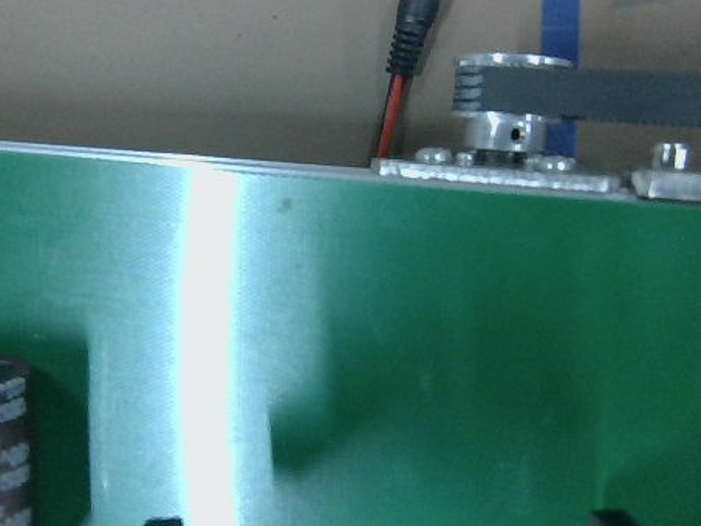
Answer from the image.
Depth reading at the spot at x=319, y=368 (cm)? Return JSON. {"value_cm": 15.7}
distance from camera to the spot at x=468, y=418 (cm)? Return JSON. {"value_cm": 15.1}
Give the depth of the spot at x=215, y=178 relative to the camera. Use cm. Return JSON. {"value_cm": 15.6}
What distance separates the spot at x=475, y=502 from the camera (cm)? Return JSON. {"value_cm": 15.4}
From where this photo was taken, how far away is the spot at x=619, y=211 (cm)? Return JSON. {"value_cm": 13.6}
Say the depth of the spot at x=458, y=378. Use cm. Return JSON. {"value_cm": 15.0}
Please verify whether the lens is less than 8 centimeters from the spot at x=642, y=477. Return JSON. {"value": false}
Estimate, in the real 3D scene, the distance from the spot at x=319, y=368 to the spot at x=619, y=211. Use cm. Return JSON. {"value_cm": 7.0}
